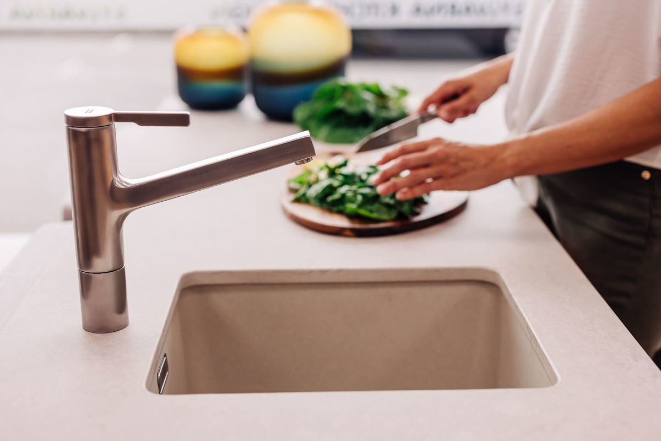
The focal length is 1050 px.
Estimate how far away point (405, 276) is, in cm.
127.5
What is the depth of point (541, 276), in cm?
125.1
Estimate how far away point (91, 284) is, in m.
1.109
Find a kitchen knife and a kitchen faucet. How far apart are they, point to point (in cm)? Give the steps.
Kitchen knife: at (394, 132), depth: about 155.4 cm
Kitchen faucet: at (129, 195), depth: about 107.5 cm
Offset across the image: about 31.8 cm
Depth offset = 155.4 - 107.5 = 47.9 cm
Straight-line distance = sqrt(offset across the image^2 + depth offset^2) = sqrt(31.8^2 + 47.9^2) = 57.5 cm
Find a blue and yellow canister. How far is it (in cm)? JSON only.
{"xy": [211, 66], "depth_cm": 192.8}
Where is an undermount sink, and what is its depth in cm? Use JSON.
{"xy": [345, 334], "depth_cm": 130.2}
